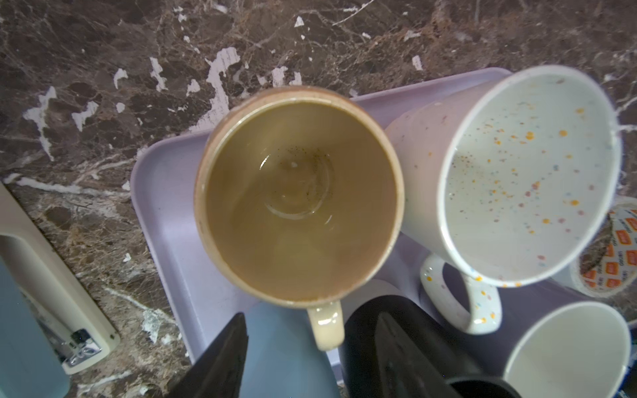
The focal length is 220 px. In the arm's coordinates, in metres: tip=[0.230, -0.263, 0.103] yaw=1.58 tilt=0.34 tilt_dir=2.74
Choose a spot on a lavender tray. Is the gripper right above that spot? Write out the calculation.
Lavender tray: at (204, 300)
Where the gripper would land: (304, 310)
Offset right in the image ≈ -0.071 m
Offset up in the image ≈ -0.040 m, ignoring height (the point only appears above the landing spot because of the viewpoint)
Image right, in the arm's axes = (cos(yaw), sin(yaw)) = (cos(1.58), sin(1.58)) = (-0.009, 1.000)
Image up, in the arm's axes = (-sin(yaw), cos(yaw)) = (-1.000, -0.009)
Move = offset right × image right + offset up × image up = -0.071 × (-0.009, 1.000) + (-0.040) × (-1.000, -0.009) = (0.041, -0.071) m
Goal = tip + move = (0.230, -0.263) + (0.041, -0.071) = (0.271, -0.334) m
Distance to move = √(0.041² + (-0.071)²) = 0.082 m
Lined up (within 0.02 m)? 0.082 ≥ 0.02, so no
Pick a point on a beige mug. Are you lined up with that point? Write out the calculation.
Beige mug: at (299, 191)
Where the gripper would land: (304, 310)
Offset right in the image ≈ 0.004 m
Offset up in the image ≈ 0.045 m
Image right, in the arm's axes = (cos(yaw), sin(yaw)) = (cos(1.58), sin(1.58)) = (-0.009, 1.000)
Image up, in the arm's axes = (-sin(yaw), cos(yaw)) = (-1.000, -0.009)
Move = offset right × image right + offset up × image up = 0.004 × (-0.009, 1.000) + 0.045 × (-1.000, -0.009) = (-0.045, 0.004) m
Goal = tip + move = (0.230, -0.263) + (-0.045, 0.004) = (0.185, -0.259) m
Distance to move = √((-0.045)² + 0.004²) = 0.045 m
Lined up (within 0.02 m)? 0.045 ≥ 0.02, so no
